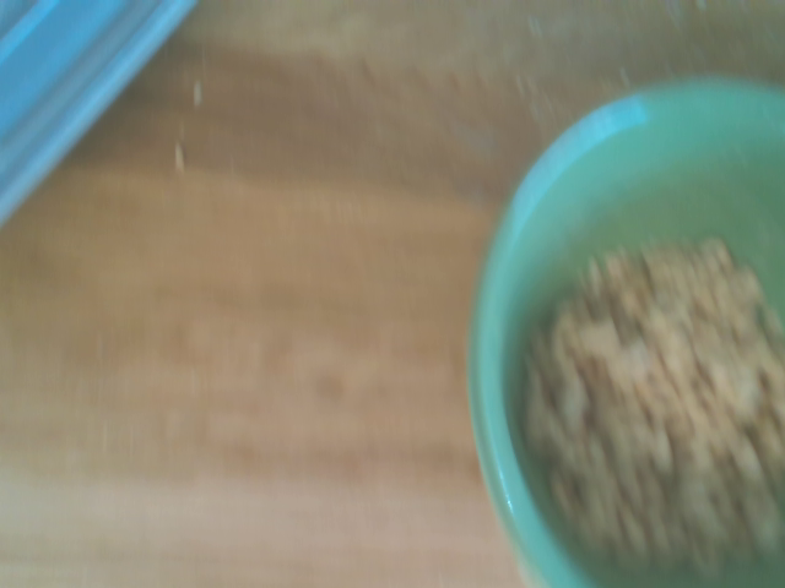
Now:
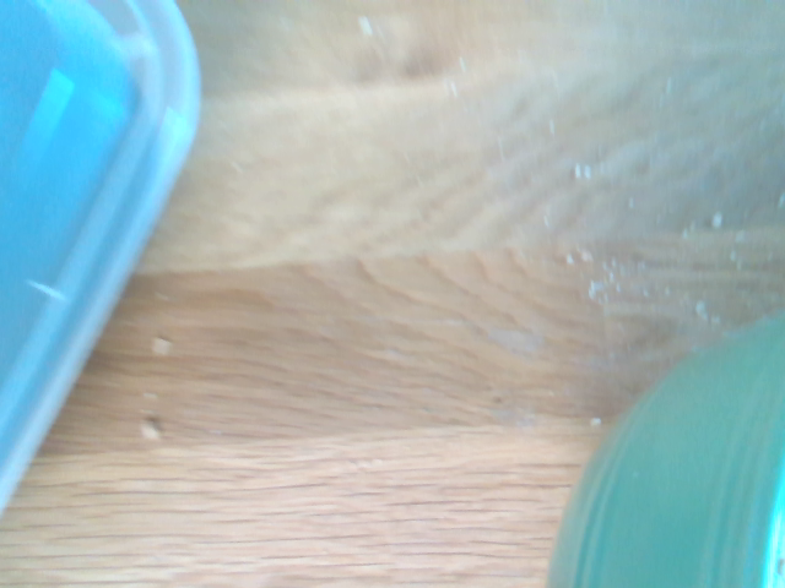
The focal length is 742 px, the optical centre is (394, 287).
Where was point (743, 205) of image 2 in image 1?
[644, 72]
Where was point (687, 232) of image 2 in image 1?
[604, 83]
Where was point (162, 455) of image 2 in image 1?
[186, 177]
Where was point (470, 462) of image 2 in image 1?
[429, 220]
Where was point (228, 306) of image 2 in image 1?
[256, 76]
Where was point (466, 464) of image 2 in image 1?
[426, 221]
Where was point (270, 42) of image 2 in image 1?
out of view
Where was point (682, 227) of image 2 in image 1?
[601, 79]
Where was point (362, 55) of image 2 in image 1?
out of view
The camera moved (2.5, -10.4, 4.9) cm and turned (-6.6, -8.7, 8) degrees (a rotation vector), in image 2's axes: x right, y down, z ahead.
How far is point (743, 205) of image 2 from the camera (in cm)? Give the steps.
In image 1: (644, 72)
Lens distortion: small
With the camera's turn undone = (644, 72) rotated by (6.6, 8.7, -8) degrees = (749, -87)
Parallax in y = -87 - 205 = -292 px
Pixels from centre = -87 - 287 = -374 px
Depth = (focal length * move down - pixels from centre * move ahead) / parallax = (742 * (-10.4) - (-374) * 4.9) / (-292) = (-7716.8 - (-1832.6)) / (-292) = -5884.2 / (-292) = 20.2 cm
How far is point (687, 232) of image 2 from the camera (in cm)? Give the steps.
In image 1: (604, 83)
Lens distortion: small
With the camera's turn undone = (604, 83) rotated by (6.6, 8.7, -8) degrees = (704, -66)
Parallax in y = -66 - 232 = -298 px
Pixels from centre = -66 - 287 = -353 px
Depth = (focal length * move down - pixels from centre * move ahead) / parallax = (742 * (-10.4) - (-353) * 4.9) / (-298) = (-7716.8 - (-1729.7)) / (-298) = -5987.1 / (-298) = 20.1 cm
